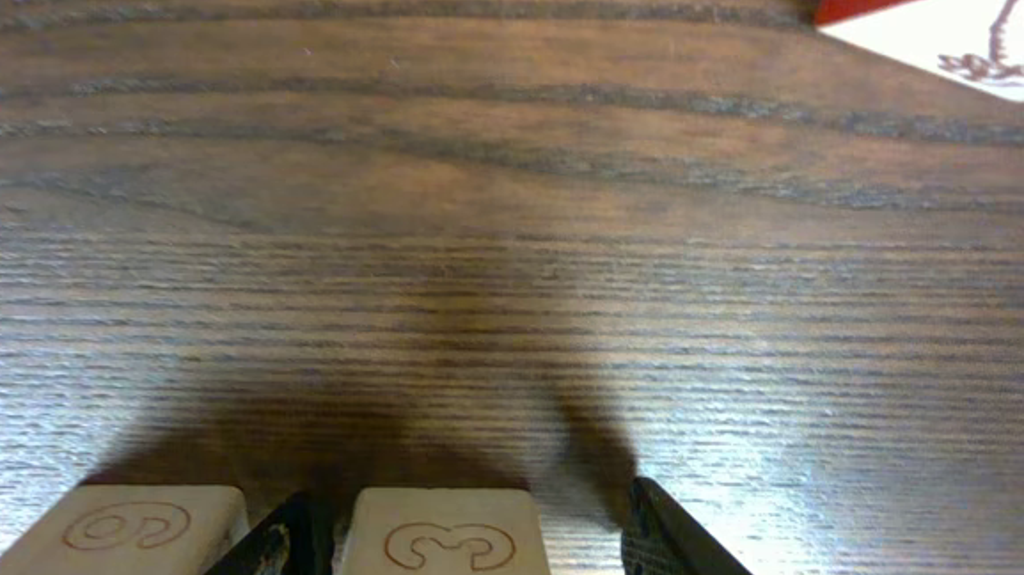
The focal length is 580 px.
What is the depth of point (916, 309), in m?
0.089
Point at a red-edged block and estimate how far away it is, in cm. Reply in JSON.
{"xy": [955, 36], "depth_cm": 6.4}
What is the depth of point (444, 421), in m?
0.094
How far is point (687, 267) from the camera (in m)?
0.087
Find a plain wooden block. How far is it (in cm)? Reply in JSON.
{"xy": [446, 572], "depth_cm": 7.9}
